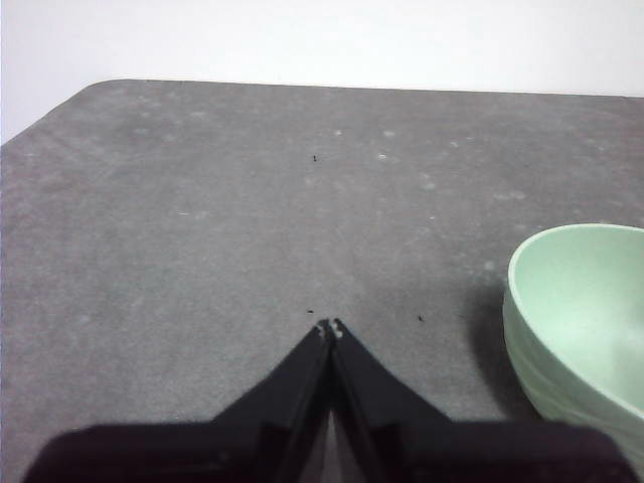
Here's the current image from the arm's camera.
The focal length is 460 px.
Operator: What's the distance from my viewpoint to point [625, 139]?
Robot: About 0.606 meters.
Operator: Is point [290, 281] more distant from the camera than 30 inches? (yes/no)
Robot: No.
